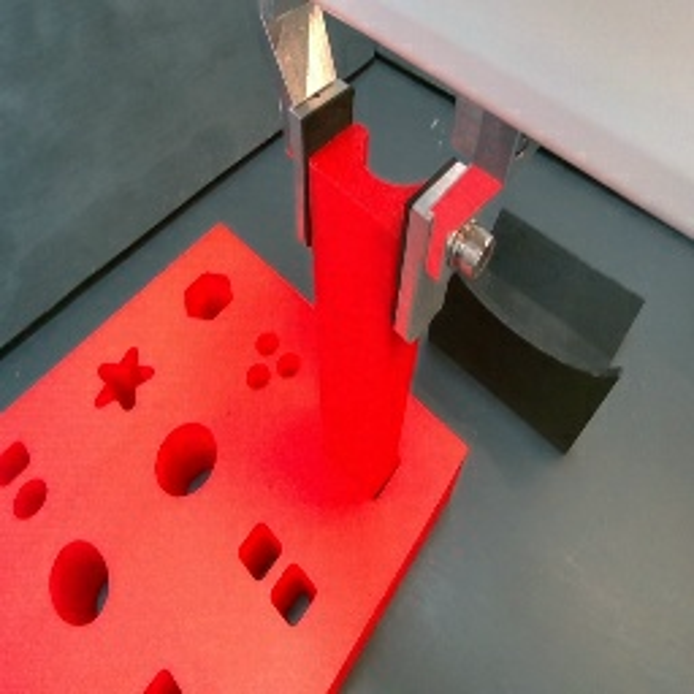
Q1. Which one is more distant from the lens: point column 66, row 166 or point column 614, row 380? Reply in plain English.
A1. Farther: point column 66, row 166

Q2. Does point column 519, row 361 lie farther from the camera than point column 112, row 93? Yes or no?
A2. No

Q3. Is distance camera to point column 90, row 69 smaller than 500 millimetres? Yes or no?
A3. Yes

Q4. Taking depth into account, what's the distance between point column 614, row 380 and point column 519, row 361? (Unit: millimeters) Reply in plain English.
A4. ~56 millimetres

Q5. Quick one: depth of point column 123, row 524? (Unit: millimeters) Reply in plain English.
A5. Roughly 226 millimetres from the viewpoint.

